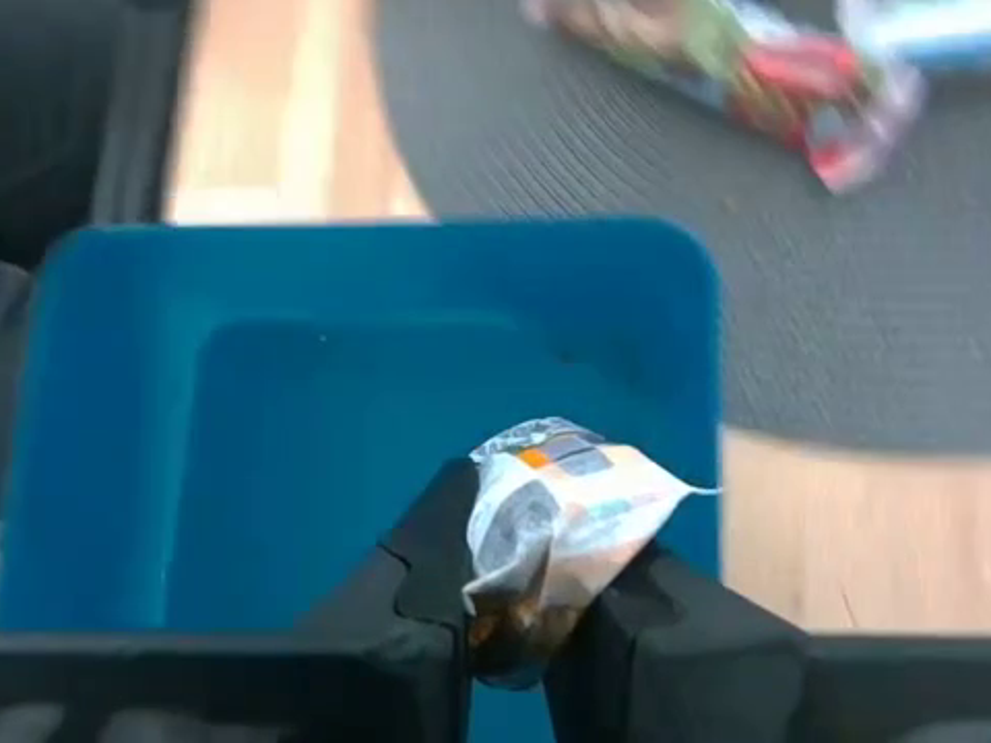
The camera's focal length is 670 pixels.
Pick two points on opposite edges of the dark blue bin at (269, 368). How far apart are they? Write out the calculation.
Actual size: about 18.6 cm
Edge pixels: (16, 431), (716, 421)
Apparent size = sqrt((716 - 16)^2 + (431 - 421)^2) = 700 px
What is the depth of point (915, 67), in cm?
20.5
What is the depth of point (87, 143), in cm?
58.2
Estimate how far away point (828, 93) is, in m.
0.199
